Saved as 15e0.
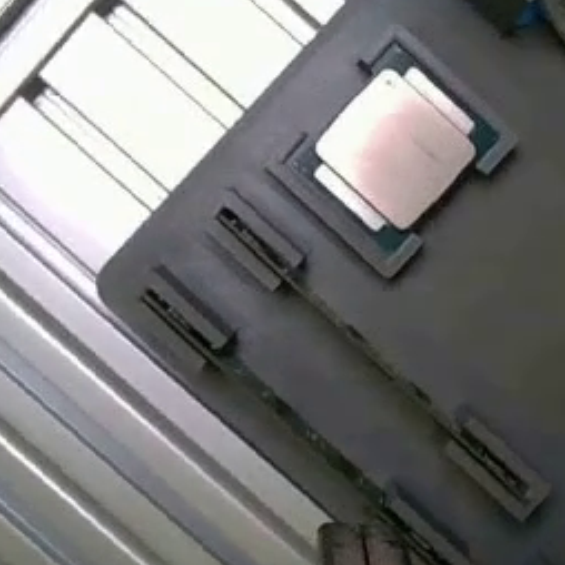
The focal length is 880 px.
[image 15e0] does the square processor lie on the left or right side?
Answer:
Right.
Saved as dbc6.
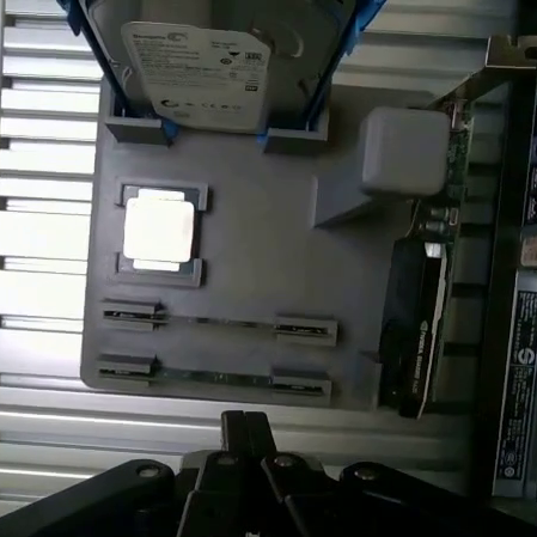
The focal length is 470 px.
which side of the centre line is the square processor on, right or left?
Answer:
Left.
